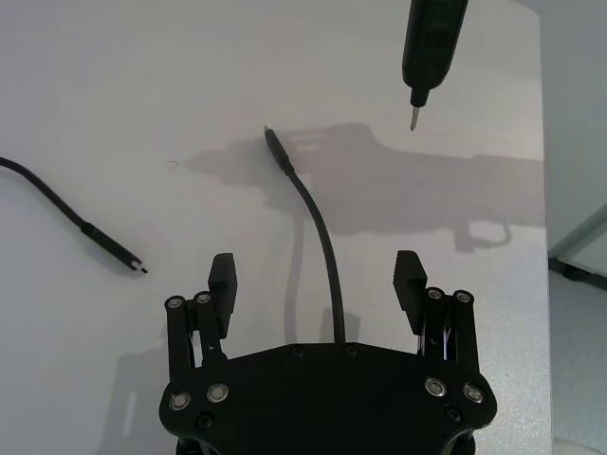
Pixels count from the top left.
Q1. in the picture how much farther away the surface at x=556, y=65 is than the surface at x=486, y=54
A1. 0.301 m

Q2. From this vantage point, how far off is the surface at x=344, y=277?
A2. 0.201 m

Q3. Please tell me the depth of the surface at x=557, y=195 as seen from the camera.
A3. 0.874 m

Q4. Which has the lower depth value, the surface at x=121, y=338 or the surface at x=288, y=70?
A4. the surface at x=121, y=338

Q5. Give me the depth of the surface at x=558, y=19.
A5. 0.589 m

Q6. How far does the surface at x=557, y=195 sit from the surface at x=558, y=19?
A6. 0.429 m

